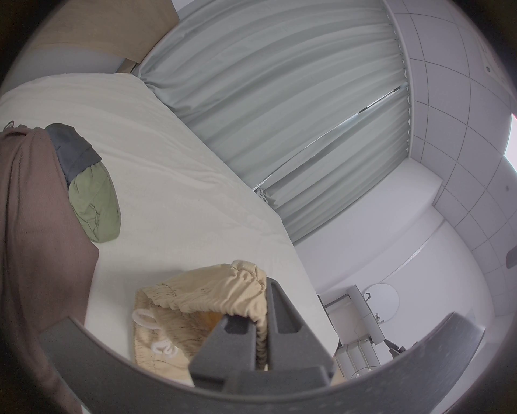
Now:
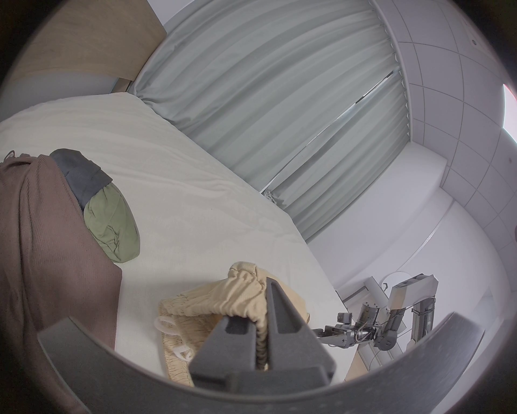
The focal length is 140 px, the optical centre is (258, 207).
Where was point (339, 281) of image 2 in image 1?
[323, 286]
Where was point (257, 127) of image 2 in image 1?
[257, 124]
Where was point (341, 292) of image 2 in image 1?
[323, 297]
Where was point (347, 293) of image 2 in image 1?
[329, 299]
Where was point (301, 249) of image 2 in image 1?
[287, 250]
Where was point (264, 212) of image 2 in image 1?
[253, 209]
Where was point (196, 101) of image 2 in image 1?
[199, 90]
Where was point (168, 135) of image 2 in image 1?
[166, 121]
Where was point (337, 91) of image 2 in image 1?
[341, 98]
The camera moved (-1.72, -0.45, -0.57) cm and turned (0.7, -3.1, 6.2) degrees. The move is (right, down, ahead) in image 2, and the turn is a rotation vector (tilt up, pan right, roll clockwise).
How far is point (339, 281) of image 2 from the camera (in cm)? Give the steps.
In image 1: (323, 286)
Lens distortion: too large to triangulate
Depth ≈ 178.2 cm
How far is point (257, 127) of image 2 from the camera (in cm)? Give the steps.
In image 1: (257, 124)
Lens distortion: too large to triangulate
Depth ≈ 102.8 cm
